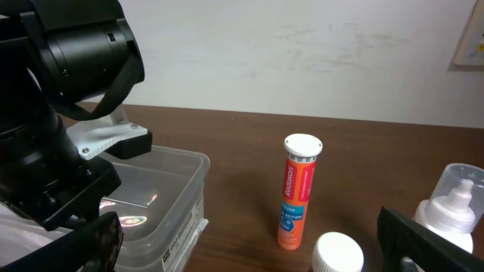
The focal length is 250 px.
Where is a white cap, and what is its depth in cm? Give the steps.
Pixel: (336, 253)
Edge pixels: (313, 251), (361, 251)
Size in the image = 361 - 313 = 48 px
Physical size: about 2.9 cm
Distance from the camera = focal length * physical size / size in the image = 250 * 2.9 / 48 = 15.1 cm
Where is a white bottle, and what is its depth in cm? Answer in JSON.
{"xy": [448, 214], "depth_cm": 18.1}
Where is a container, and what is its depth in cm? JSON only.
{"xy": [303, 146], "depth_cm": 22.0}
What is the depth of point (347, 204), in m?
0.343
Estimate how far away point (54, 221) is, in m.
0.179
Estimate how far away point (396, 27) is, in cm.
48.2
